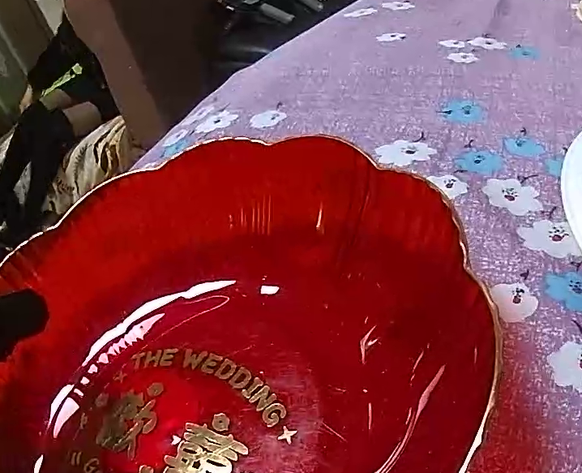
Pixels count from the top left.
### Range to the point at <558, 75>? Answer in cm. Return JSON.
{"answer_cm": 25.5}

### Where along the depth axis is the point at <142, 85>, counting from the camera? Answer in cm. Return JSON.
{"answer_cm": 121.6}

### Q: distance between the point at <418, 157> and the point at <424, 442>? Answer in cm. Return JSON.
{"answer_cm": 14.7}

### Is the point at <580, 215> less than 20 cm away from where the picture was taken? Return JSON.
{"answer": true}

### What's the as-the-crow-flies distance from the point at <142, 85> to the point at <558, 75>? Answer in cm. Return JSON.
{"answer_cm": 114.0}

